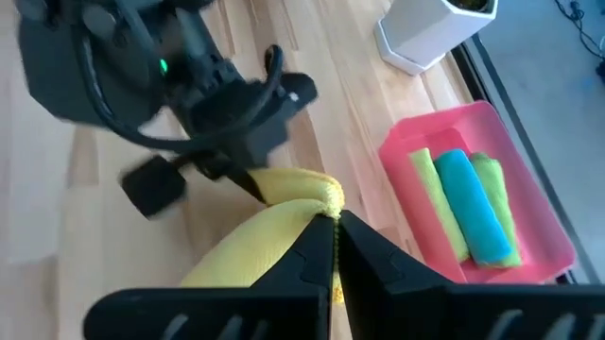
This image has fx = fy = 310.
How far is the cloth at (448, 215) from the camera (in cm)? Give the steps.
True size ≈ 16.1 cm
Edges: (418, 150), (467, 257)
Size in the image = √((467 - 418)² + (257 - 150)²) = 118 px
Distance from the camera = focal length × true size / size in the image = 310 × 16.1 / 118 = 42.3 cm
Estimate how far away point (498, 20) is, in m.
2.221
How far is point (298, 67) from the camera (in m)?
0.476
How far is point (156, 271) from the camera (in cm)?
32.8
